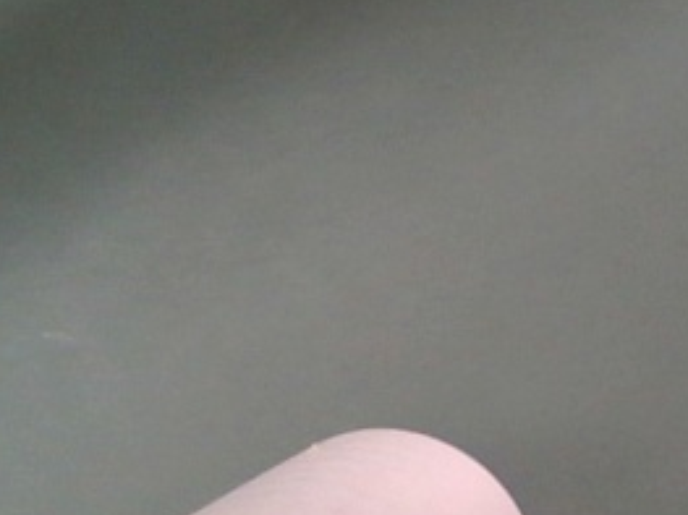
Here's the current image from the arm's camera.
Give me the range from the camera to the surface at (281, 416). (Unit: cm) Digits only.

54.6

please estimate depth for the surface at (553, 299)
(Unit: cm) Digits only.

49.8

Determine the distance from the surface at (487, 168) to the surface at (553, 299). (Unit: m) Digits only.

0.072

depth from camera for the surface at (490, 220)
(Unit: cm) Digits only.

50.0

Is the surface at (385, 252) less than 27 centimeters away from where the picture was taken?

no

